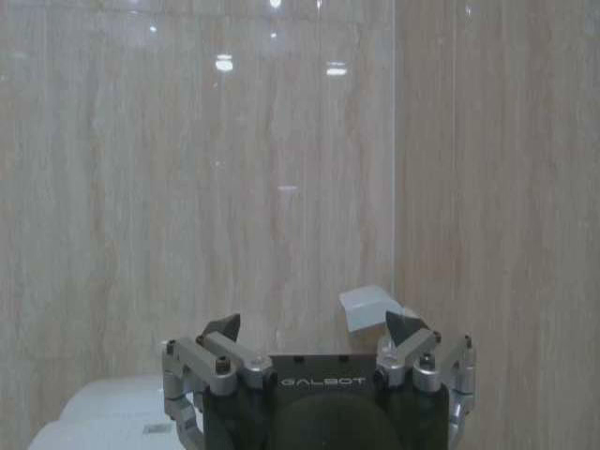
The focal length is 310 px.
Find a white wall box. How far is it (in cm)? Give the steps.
Pixel: (373, 307)
Edges: (345, 313), (393, 299)
Size in the image = √((393 − 345)² + (313 − 299)²) = 50 px
Real size ≈ 9.9 cm
Depth = focal length × real size ÷ size in the image = 310 × 9.9 ÷ 50 = 61.4 cm
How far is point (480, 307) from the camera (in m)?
0.44
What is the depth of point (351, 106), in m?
0.73
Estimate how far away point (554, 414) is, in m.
0.33
